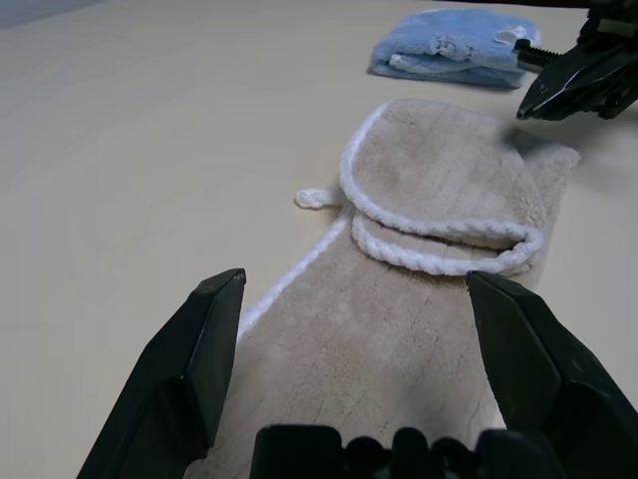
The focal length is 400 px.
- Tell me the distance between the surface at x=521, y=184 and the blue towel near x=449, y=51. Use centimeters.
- 21.5 centimeters
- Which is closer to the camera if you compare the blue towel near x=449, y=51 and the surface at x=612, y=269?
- the surface at x=612, y=269
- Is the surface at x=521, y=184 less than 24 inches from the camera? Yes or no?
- yes
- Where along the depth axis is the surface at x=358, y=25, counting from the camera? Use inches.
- 24.6 inches
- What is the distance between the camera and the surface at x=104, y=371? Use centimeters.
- 20.2 centimeters
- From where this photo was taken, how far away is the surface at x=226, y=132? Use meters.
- 0.387 meters
